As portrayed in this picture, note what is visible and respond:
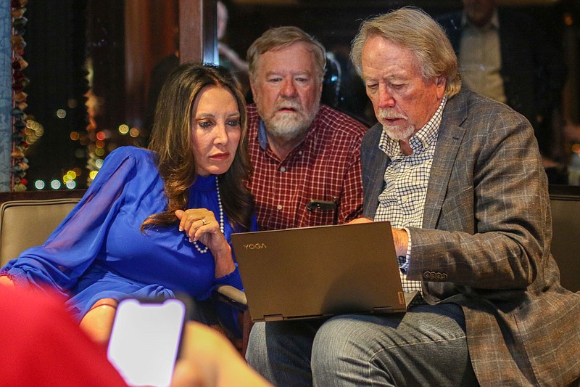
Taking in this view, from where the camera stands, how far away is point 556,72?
3.51 m

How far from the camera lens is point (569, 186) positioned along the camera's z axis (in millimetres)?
2668

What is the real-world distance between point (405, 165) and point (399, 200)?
125 millimetres

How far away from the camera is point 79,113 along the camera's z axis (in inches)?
137

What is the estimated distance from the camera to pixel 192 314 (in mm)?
754

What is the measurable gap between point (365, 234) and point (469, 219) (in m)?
0.43

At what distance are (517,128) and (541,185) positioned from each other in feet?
0.60

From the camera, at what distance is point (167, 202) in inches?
101

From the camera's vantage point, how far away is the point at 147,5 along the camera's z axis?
135 inches

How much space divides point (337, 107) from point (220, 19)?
2.27ft

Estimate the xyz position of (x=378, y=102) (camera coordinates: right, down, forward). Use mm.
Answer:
(300, -308, 2467)

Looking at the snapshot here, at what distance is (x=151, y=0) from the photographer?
3422mm

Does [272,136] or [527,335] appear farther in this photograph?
[272,136]

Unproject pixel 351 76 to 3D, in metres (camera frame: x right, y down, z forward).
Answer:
(0.29, -0.56, 3.51)

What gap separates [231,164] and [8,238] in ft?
2.85

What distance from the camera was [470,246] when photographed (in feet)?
6.74

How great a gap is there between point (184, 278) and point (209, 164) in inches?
16.8

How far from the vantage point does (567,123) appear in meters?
3.52

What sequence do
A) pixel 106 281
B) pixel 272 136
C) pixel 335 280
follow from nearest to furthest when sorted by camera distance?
1. pixel 335 280
2. pixel 106 281
3. pixel 272 136

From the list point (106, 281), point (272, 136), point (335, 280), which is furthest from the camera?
point (272, 136)

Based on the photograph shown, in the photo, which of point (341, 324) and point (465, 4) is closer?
point (341, 324)

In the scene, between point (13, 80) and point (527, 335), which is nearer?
point (527, 335)

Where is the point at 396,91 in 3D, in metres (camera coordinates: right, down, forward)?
(0.36, -0.34, 2.44)
